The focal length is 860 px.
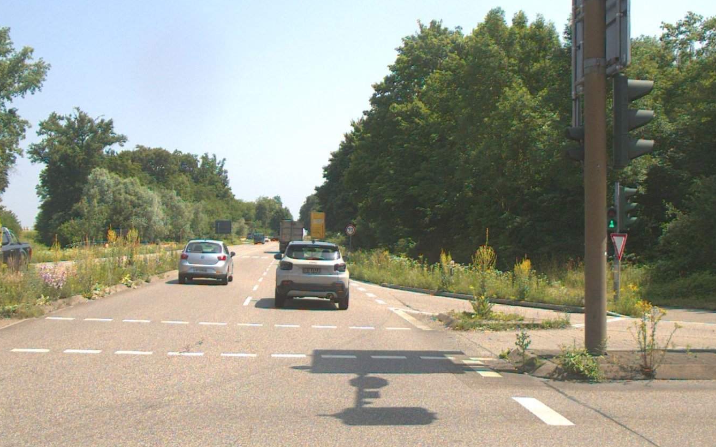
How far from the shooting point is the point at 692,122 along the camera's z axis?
3454 centimetres

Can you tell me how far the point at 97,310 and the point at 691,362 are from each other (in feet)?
39.8

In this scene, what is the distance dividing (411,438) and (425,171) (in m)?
37.5

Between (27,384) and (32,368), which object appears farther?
(32,368)

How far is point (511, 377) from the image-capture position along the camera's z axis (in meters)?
10.5

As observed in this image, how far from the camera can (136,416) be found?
7.62m

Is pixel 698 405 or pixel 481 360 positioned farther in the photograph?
pixel 481 360

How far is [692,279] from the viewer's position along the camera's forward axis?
92.5 ft

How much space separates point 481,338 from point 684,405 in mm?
6156

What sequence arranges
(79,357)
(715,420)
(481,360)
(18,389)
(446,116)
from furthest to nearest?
(446,116)
(481,360)
(79,357)
(18,389)
(715,420)

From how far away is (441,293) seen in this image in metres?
28.4

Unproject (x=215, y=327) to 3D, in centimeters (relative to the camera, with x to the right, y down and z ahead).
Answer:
(-260, 181, 1572)

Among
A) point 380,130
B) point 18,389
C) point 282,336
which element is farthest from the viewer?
point 380,130

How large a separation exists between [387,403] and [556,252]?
95.6 ft

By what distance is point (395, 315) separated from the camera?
19.9 meters

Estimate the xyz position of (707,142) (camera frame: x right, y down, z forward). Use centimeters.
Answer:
(1615, -359, 4088)

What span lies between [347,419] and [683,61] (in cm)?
4738

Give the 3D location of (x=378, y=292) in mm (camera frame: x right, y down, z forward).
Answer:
(698, 2235, 29163)

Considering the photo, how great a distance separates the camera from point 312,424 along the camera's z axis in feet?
24.5

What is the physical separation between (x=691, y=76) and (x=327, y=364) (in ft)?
135

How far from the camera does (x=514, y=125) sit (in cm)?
3723

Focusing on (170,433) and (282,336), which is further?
(282,336)

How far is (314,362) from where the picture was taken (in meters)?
11.5
